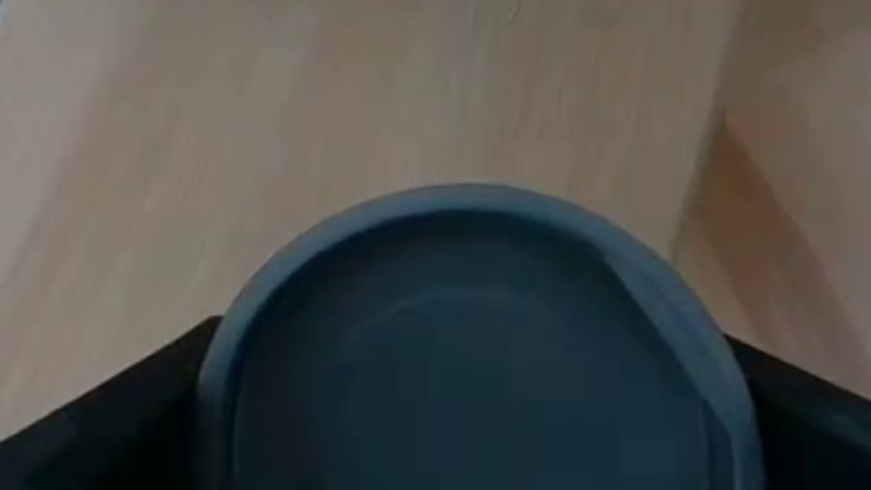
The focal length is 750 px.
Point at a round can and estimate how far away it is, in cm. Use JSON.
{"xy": [472, 414], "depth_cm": 8.5}
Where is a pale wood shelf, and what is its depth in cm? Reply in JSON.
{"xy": [233, 105], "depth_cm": 16.4}
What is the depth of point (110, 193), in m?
0.172
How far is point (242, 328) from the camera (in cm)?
8.4
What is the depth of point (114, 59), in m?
0.183
